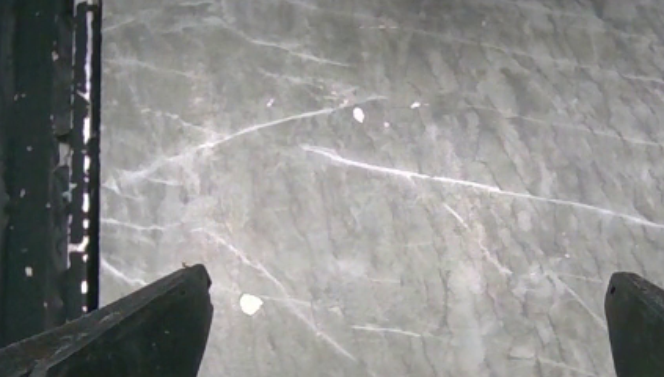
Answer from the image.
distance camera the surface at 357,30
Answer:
363 millimetres
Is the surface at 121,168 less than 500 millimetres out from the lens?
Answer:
yes
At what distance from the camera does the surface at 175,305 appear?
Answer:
137 millimetres
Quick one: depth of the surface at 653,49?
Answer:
329 millimetres
